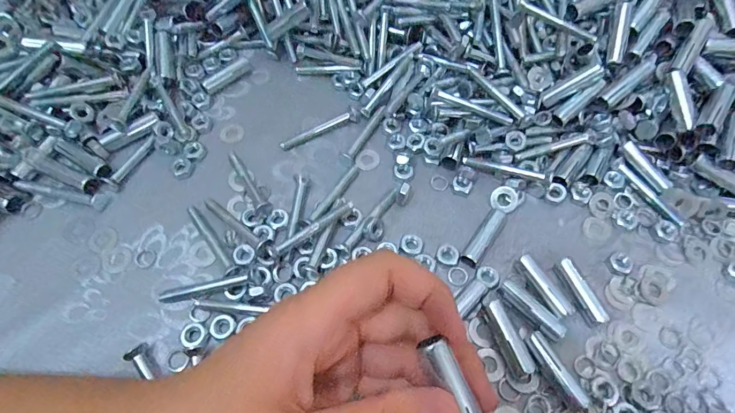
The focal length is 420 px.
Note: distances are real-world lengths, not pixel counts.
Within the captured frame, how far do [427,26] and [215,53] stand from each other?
163 mm

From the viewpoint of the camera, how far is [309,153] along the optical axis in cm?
28.1

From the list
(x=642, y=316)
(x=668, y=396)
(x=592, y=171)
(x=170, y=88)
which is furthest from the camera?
(x=170, y=88)

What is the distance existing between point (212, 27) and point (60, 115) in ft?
0.397

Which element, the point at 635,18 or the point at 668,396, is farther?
the point at 635,18

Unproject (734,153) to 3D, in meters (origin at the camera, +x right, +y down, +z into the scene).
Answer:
(0.212, -0.030, 0.240)

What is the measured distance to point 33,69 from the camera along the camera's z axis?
27.4 cm

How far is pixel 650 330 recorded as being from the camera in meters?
0.226

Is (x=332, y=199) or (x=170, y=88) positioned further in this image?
(x=170, y=88)

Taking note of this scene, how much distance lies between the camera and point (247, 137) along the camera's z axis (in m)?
0.286

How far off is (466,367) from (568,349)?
0.326 ft

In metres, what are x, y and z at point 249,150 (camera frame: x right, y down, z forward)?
(-0.079, -0.038, 0.280)

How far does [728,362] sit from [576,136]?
150mm

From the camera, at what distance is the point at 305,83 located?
316 millimetres

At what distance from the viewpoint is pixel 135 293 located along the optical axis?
0.753 ft

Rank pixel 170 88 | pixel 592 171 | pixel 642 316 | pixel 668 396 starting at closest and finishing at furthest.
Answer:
1. pixel 668 396
2. pixel 642 316
3. pixel 592 171
4. pixel 170 88

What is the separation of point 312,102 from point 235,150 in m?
0.068

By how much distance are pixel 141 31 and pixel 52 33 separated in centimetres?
5.8

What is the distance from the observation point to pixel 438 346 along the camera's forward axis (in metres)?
0.146

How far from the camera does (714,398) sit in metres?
0.209

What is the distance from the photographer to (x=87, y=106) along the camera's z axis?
277mm

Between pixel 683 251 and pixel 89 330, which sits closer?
pixel 89 330

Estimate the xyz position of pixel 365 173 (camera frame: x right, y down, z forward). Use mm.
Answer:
(-2, -22, 275)
